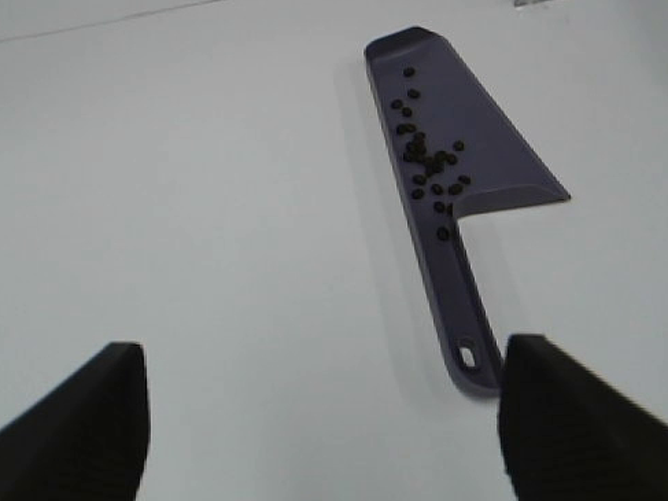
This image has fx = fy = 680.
I'd like the distance from the camera to the coffee beans at pixel (431, 157). I need it in cm.

51.2 centimeters

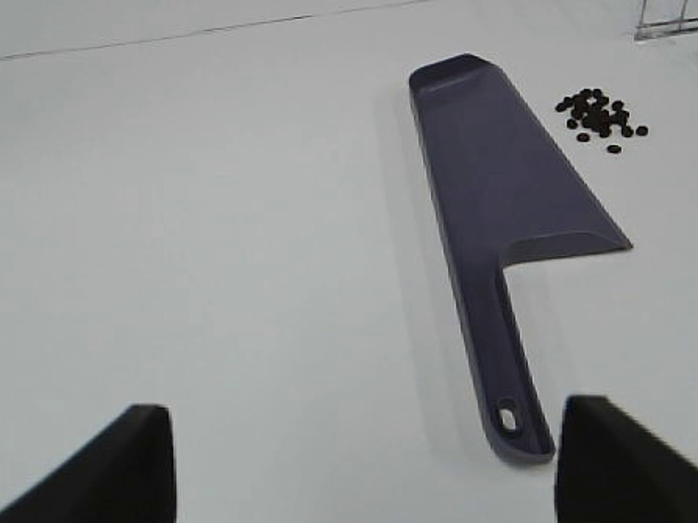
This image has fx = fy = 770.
I'd like the distance from the camera to the dustpan at pixel (489, 195). I need it in cm.

51.8 centimeters

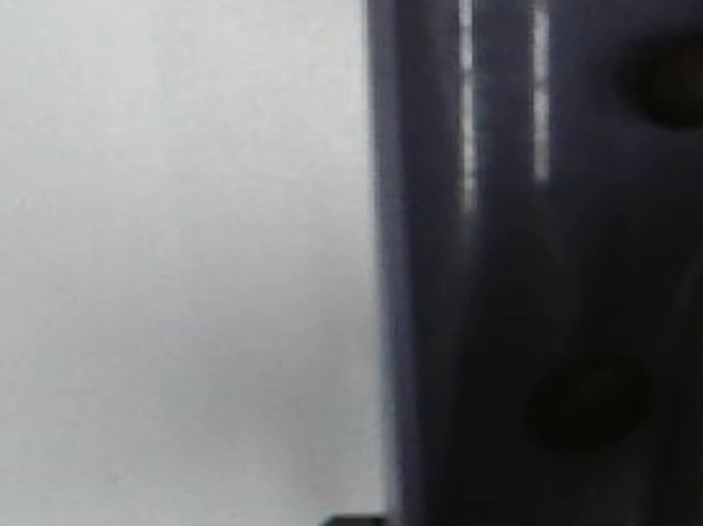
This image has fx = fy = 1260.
I'd like the distance from the camera to point (155, 445). I need it in cm.

16.5 centimeters

